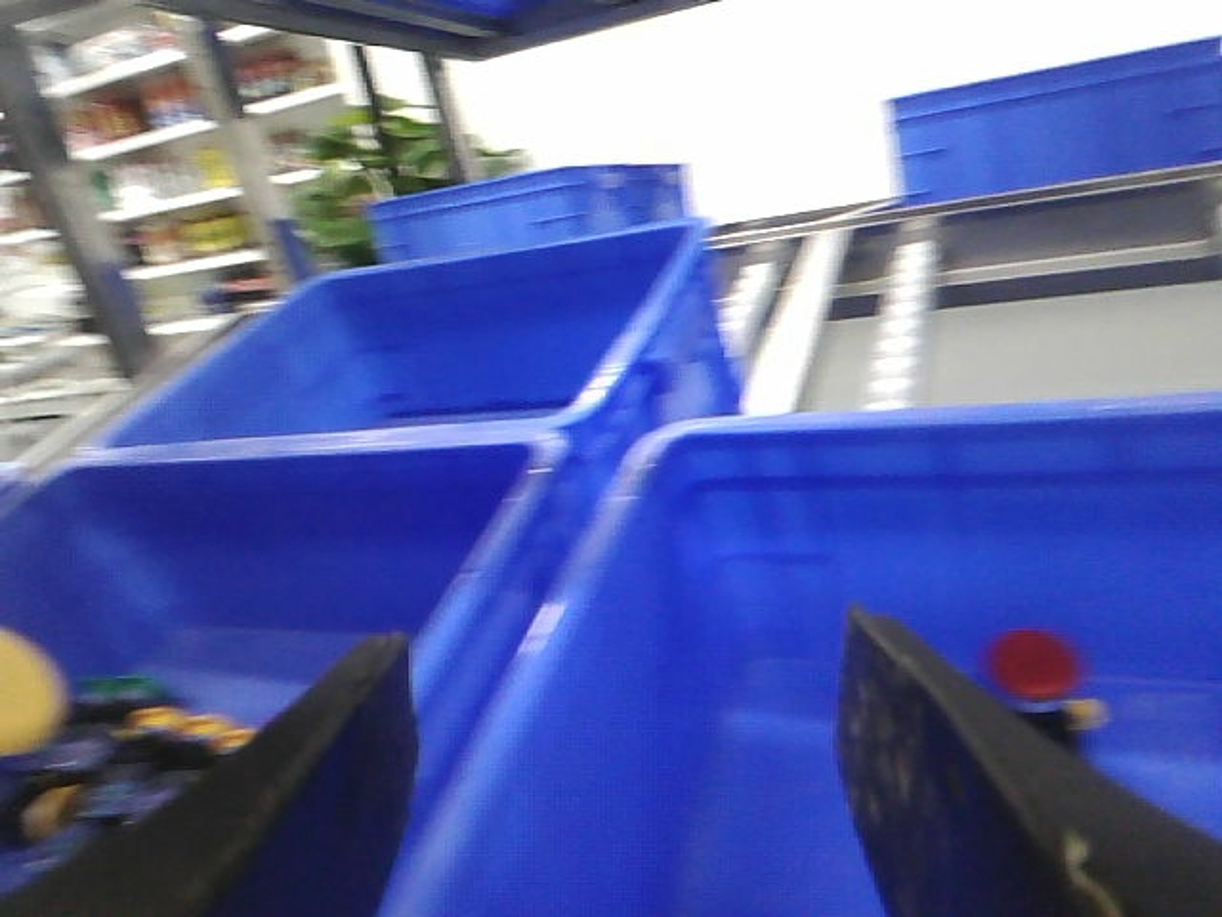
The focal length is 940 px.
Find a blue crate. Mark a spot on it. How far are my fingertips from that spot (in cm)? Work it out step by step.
Where the fingertips would meet: at (629, 694), depth ≈ 11.7 cm
Blue crate: at (531, 209), depth ≈ 160.5 cm
Ahead = object depth - fingertip depth = 160.5 - 11.7 = 148.8 cm
Right of the fingertips ≈ -12.8 cm
Down from the fingertips ≈ -41.9 cm
Distance = √(ahead² + right² + down²) = √(148.8² + (-12.8)² + (-41.9)²) = 155.1 cm
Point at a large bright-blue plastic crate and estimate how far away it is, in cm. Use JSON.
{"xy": [652, 772], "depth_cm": 43.2}
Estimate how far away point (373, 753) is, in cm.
10.0
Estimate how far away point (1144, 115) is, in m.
1.259
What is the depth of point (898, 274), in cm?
100.3
